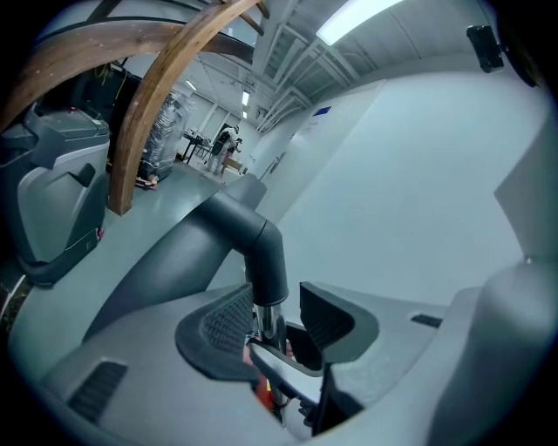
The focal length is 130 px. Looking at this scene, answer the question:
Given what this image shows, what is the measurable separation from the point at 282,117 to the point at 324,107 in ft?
8.487

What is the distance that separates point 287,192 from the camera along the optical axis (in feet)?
3.750

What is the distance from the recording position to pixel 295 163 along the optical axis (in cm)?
126.2

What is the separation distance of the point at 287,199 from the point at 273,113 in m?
4.015

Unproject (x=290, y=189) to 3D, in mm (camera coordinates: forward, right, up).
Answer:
(1116, 108, 275)

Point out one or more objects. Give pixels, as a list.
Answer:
- elbow (255, 237)

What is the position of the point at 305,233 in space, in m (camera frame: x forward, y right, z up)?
(0.759, 0.160, -0.075)

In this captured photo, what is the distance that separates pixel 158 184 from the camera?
1334mm

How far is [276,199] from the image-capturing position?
125.6 centimetres

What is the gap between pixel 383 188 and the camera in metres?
0.478

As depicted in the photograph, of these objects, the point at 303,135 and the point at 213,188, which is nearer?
the point at 303,135

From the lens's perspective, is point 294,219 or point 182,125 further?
point 182,125

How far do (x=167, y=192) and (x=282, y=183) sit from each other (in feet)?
4.631

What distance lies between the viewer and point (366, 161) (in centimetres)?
59.4

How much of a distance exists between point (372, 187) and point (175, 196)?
1.942 metres

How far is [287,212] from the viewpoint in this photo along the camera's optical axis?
1001 mm

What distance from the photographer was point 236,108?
3992 mm

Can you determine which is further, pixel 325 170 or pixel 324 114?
pixel 324 114
